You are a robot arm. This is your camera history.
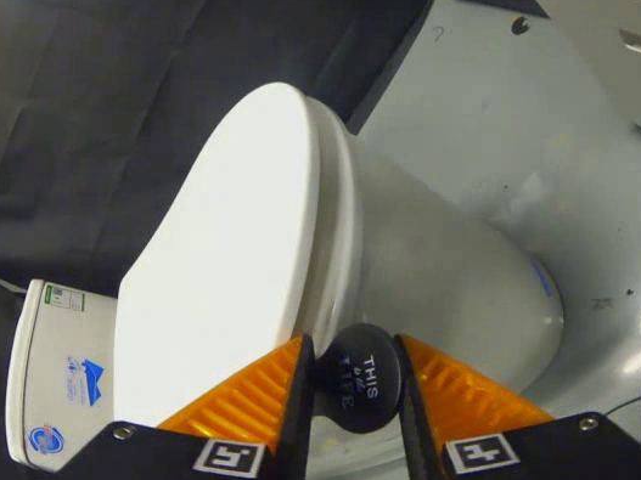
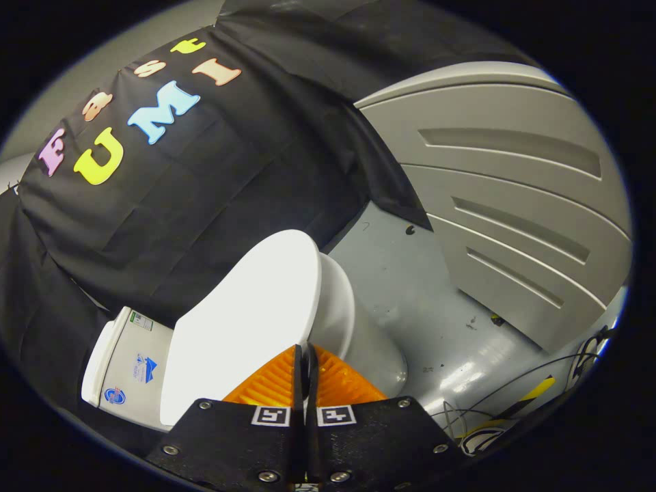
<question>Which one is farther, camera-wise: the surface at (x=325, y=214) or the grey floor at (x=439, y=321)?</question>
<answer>The surface at (x=325, y=214).</answer>
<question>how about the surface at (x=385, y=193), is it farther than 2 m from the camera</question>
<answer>No.</answer>
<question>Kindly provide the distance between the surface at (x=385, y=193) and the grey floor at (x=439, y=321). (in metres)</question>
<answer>0.740 m.</answer>
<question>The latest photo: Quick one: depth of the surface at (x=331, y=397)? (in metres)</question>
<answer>0.078 m.</answer>
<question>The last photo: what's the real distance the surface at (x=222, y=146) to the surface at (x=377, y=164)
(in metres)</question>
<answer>0.729 m.</answer>
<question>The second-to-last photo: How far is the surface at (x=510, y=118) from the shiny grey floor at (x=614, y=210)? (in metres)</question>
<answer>0.294 m.</answer>
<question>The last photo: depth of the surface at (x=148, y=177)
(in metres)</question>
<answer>0.757 m.</answer>
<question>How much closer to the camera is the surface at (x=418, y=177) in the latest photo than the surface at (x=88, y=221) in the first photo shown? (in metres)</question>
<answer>0.740 m.</answer>
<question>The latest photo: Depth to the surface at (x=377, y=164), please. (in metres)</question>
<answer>0.976 m.</answer>
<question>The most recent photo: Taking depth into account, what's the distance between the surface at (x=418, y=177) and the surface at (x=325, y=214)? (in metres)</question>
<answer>0.863 m.</answer>
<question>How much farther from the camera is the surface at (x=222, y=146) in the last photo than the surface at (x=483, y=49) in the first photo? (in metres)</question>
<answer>0.157 m.</answer>
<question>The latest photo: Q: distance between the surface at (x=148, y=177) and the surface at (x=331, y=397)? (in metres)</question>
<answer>1.177 m.</answer>
